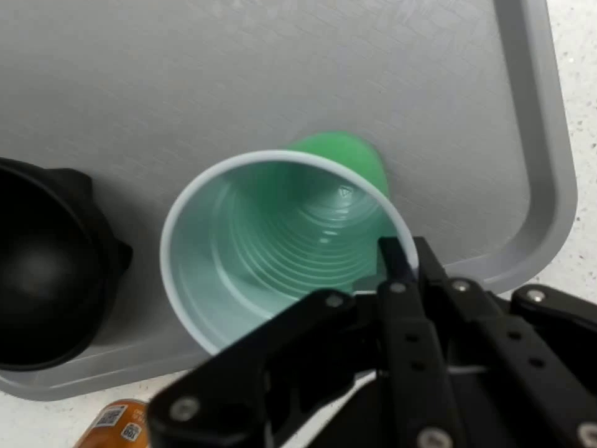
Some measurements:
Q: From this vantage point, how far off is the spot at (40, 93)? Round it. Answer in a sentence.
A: The spot at (40, 93) is at a depth of 0.28 m.
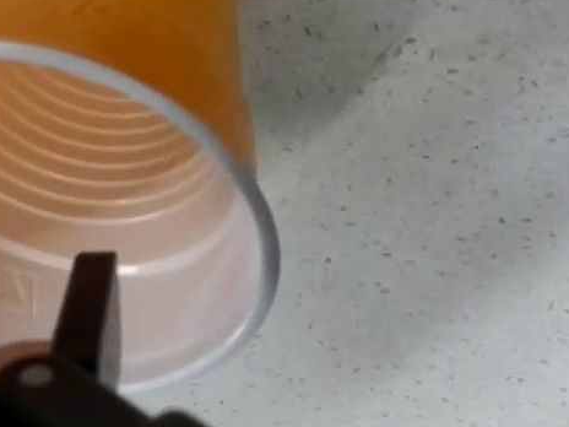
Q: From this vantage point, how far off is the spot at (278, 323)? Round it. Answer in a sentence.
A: The spot at (278, 323) is at a depth of 0.36 m.
